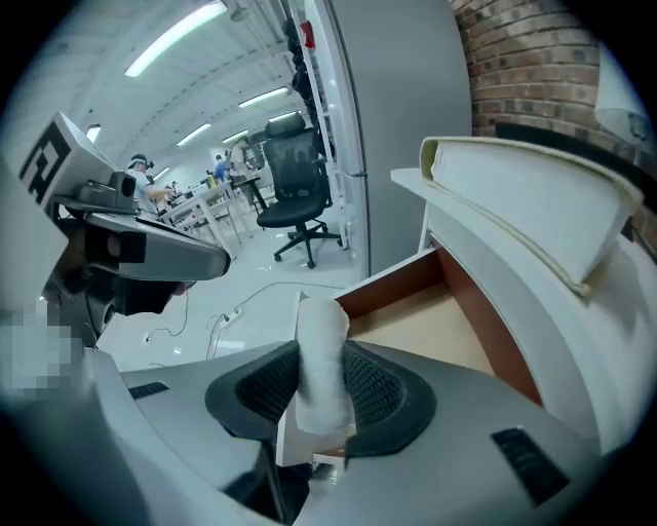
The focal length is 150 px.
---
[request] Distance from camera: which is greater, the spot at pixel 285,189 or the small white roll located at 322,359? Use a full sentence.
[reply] Given the spot at pixel 285,189 and the small white roll located at 322,359, the farther one from the lens is the spot at pixel 285,189.
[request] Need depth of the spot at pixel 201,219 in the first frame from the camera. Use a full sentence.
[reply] The camera's distance to the spot at pixel 201,219 in the first frame comes out to 1.359 meters.
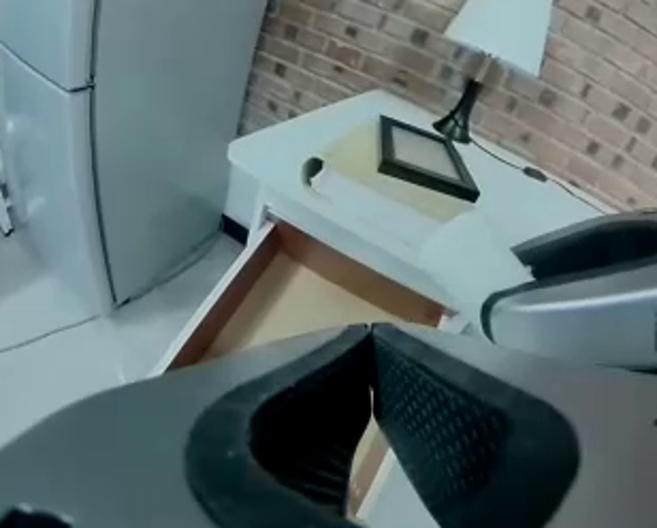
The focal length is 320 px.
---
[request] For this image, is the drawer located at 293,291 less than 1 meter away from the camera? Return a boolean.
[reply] true
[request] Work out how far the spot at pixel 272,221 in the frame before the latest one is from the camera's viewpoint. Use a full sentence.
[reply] From where the picture was taken, the spot at pixel 272,221 in the frame before the latest one is about 1.034 meters away.
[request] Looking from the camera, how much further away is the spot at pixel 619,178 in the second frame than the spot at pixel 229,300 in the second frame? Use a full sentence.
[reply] Subtracting the depth of the spot at pixel 229,300 in the second frame from that of the spot at pixel 619,178 in the second frame gives 0.179 meters.
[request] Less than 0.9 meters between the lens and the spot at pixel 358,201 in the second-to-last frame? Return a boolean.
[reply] true
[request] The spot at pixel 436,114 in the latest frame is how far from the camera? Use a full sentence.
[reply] The range from the camera to the spot at pixel 436,114 in the latest frame is 0.760 meters.
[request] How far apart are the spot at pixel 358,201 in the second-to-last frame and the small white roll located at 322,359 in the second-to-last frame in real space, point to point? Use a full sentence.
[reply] The spot at pixel 358,201 in the second-to-last frame and the small white roll located at 322,359 in the second-to-last frame are 0.596 meters apart.
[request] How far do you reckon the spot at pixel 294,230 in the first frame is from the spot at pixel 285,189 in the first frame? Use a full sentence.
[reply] The Euclidean distance from the spot at pixel 294,230 in the first frame to the spot at pixel 285,189 in the first frame measures 0.589 meters.
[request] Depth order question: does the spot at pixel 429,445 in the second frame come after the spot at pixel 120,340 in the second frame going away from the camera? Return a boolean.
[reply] false
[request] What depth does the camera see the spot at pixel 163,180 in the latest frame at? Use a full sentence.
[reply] The camera is separated from the spot at pixel 163,180 in the latest frame by 0.792 meters.
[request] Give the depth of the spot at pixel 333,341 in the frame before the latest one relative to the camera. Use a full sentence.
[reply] The estimated depth of the spot at pixel 333,341 in the frame before the latest one from the camera is 0.101 meters.
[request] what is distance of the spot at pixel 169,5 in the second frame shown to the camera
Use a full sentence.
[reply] The photo places the spot at pixel 169,5 in the second frame shown at a depth of 0.460 meters.
